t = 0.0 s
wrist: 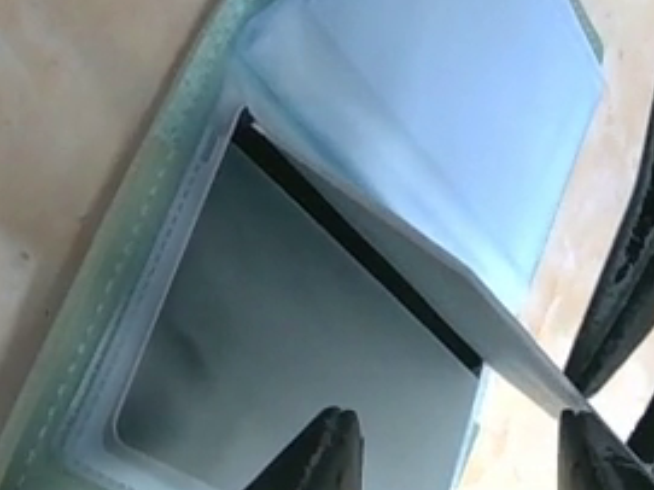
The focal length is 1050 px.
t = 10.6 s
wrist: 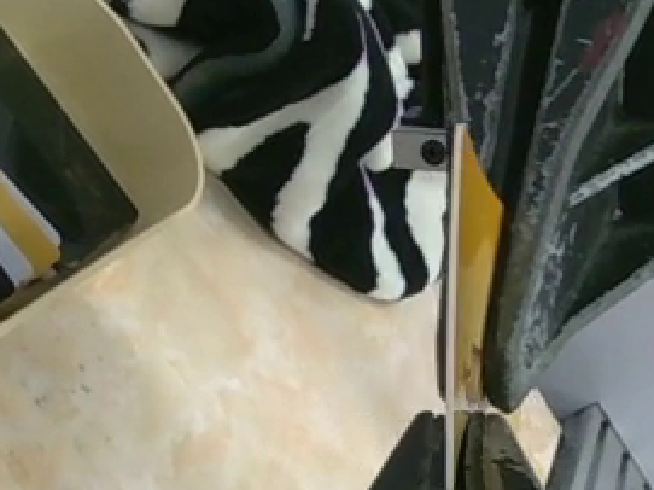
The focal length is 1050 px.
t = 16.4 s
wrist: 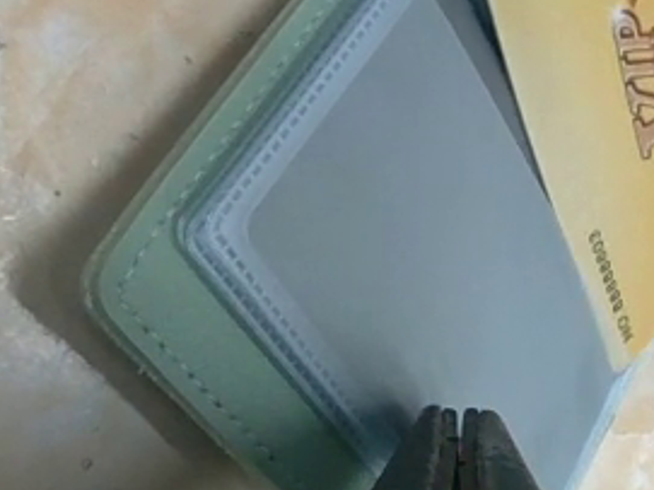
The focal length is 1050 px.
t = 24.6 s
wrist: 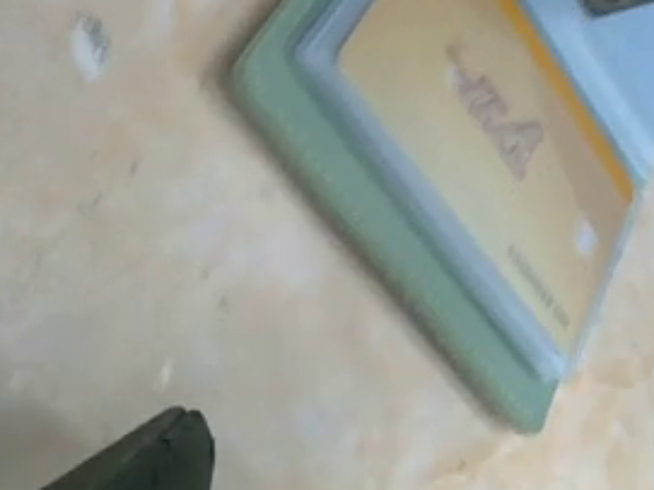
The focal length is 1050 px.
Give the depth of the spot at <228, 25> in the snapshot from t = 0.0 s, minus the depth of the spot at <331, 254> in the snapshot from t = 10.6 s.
-35.0 cm
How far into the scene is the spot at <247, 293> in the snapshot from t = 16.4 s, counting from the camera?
approximately 13.2 cm
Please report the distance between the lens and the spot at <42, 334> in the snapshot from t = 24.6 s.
approximately 16.2 cm
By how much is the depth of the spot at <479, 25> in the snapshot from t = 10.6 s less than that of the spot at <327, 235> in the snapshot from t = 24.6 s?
2.8 cm
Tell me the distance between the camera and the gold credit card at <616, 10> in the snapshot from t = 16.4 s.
approximately 16.7 cm
